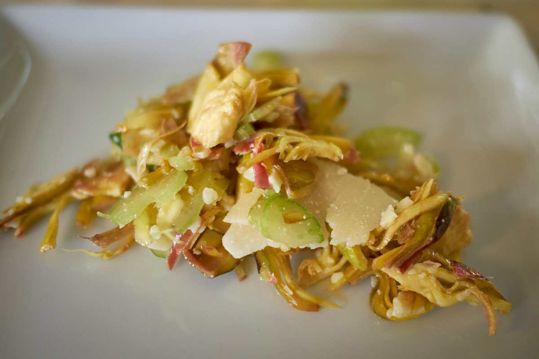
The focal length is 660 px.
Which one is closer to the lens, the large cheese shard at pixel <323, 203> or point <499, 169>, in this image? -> The nearer one is the large cheese shard at pixel <323, 203>.
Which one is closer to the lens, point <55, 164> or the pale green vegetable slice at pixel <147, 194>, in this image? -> The nearer one is the pale green vegetable slice at pixel <147, 194>.
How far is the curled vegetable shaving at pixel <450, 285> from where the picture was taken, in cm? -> The curled vegetable shaving at pixel <450, 285> sits about 19.0 centimetres away.
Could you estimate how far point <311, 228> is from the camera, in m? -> Estimated at 0.185 metres.
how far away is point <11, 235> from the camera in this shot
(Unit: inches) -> That's 8.2 inches.
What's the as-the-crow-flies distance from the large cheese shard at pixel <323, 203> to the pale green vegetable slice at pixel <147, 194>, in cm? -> ~5.2 centimetres
